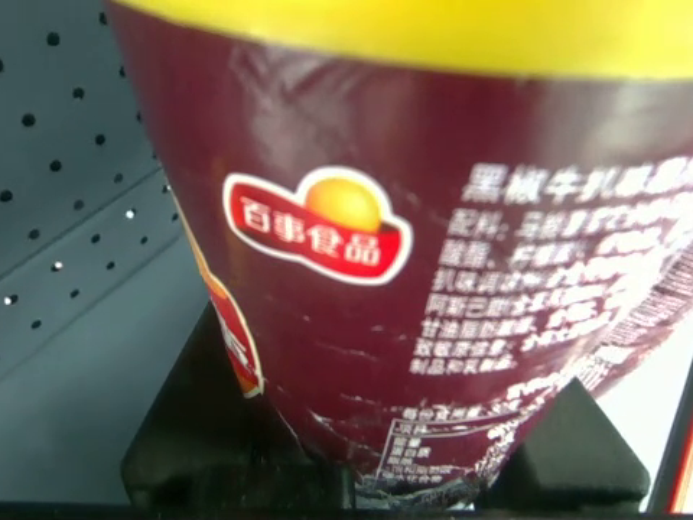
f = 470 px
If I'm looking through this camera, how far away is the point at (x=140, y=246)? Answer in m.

0.271 m

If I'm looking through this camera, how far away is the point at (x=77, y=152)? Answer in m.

0.210 m

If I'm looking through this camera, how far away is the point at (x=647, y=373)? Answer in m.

0.264 m

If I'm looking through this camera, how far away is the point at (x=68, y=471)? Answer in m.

0.211 m

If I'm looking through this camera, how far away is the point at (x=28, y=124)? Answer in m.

0.187 m

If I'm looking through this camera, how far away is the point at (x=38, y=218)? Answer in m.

0.208 m

